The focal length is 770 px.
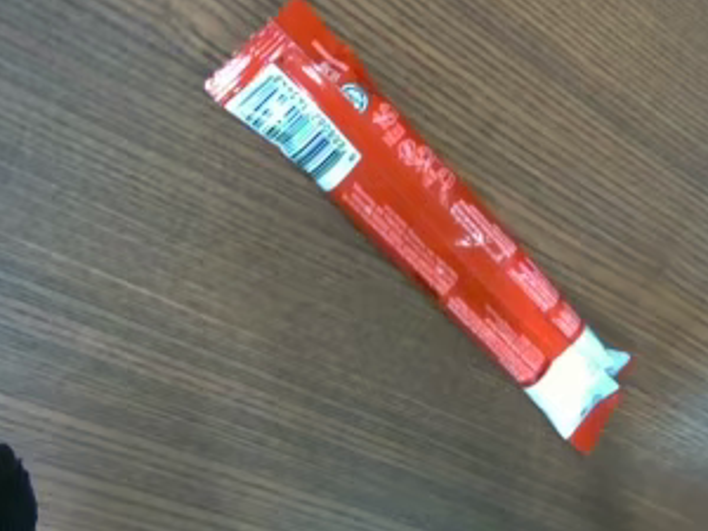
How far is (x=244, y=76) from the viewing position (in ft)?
0.635

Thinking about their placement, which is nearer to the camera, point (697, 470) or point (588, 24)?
point (588, 24)

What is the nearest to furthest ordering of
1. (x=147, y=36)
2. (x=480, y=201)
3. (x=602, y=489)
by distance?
(x=147, y=36) < (x=480, y=201) < (x=602, y=489)

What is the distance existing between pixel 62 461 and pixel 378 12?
13.9 centimetres

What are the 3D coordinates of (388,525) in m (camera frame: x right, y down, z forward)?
(0.011, 0.075, 0.227)

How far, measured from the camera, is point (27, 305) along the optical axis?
191 millimetres

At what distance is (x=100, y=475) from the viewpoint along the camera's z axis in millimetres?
203

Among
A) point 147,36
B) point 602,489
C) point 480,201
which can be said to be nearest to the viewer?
point 147,36

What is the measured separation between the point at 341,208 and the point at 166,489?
0.086 meters

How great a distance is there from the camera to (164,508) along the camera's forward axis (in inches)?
8.21

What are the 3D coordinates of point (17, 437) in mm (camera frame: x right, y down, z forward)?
(-80, 41, 196)

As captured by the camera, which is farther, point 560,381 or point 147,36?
point 560,381

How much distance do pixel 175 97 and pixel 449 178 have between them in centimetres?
7.2

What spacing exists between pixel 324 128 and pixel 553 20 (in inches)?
3.01

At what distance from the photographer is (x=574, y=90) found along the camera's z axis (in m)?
0.220

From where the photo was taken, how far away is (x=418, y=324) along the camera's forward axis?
219 millimetres

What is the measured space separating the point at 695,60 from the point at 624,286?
7.5cm

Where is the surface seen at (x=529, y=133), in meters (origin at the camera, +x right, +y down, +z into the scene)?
(0.051, -0.039, 0.218)

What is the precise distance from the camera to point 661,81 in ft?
0.746

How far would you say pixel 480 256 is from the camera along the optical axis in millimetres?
208

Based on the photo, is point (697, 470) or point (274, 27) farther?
point (697, 470)

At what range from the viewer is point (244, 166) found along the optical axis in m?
0.198

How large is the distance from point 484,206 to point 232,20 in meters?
0.082
